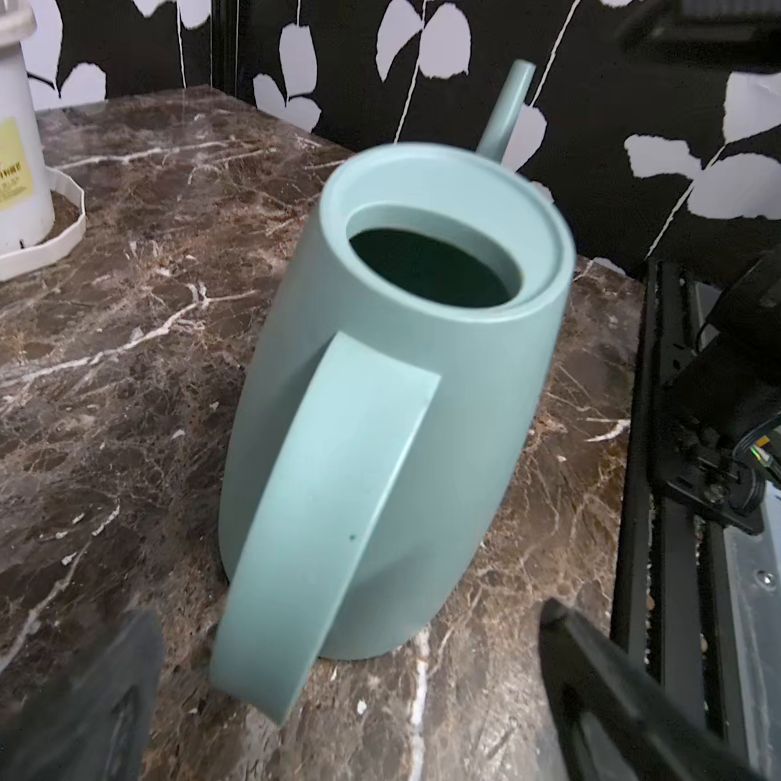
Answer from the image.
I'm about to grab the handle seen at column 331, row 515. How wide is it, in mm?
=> 24 mm
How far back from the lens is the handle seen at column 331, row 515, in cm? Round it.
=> 9 cm
